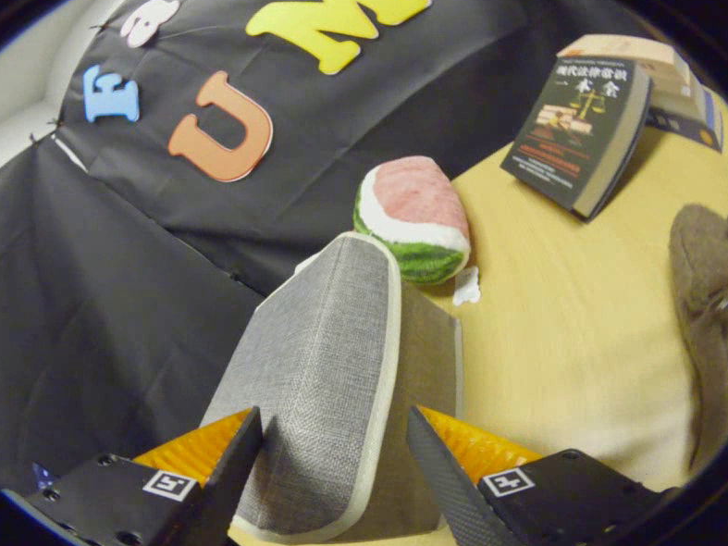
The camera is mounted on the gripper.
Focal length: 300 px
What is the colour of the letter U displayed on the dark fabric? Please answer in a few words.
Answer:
Brownish orange
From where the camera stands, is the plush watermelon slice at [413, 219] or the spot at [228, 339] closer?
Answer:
Closer: the plush watermelon slice at [413, 219]
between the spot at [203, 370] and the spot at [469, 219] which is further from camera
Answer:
It's the spot at [203, 370].
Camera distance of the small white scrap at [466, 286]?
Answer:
I'd estimate 36.2 centimetres.
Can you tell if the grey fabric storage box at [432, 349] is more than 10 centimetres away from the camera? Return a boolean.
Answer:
true
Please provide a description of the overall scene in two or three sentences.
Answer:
A two-jawed gripper is positioned at a grey fabric box on a light wooden surface, with a plush watermelon slice behind it. Several books lie on the surface at the upper right, and part of a brown fabric item is visible at the right edge. Dark fabric covers the background on the left, with colourful letters displayed on it.
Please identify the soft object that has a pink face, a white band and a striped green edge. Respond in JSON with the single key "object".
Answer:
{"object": "plush watermelon slice"}
